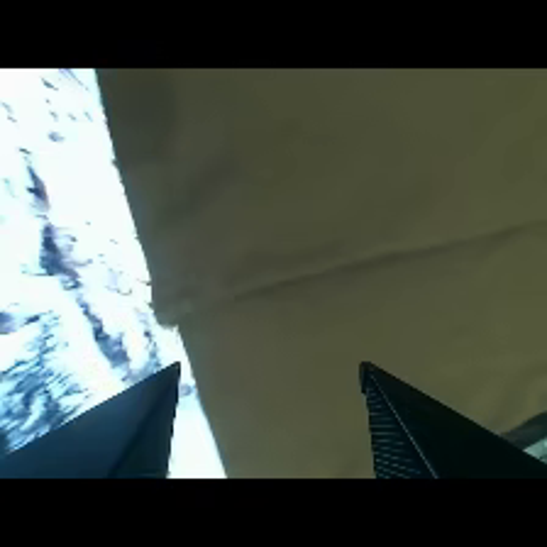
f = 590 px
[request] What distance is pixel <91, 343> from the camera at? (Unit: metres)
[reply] roughly 0.302 metres
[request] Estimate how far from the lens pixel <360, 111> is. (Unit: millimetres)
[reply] roughly 324 millimetres
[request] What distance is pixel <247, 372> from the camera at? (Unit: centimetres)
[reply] roughly 32.5 centimetres
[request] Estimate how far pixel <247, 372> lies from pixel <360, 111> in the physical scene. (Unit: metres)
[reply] roughly 0.158 metres
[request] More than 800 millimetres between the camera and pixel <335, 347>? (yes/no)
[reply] no
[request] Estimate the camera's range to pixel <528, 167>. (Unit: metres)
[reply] roughly 0.357 metres
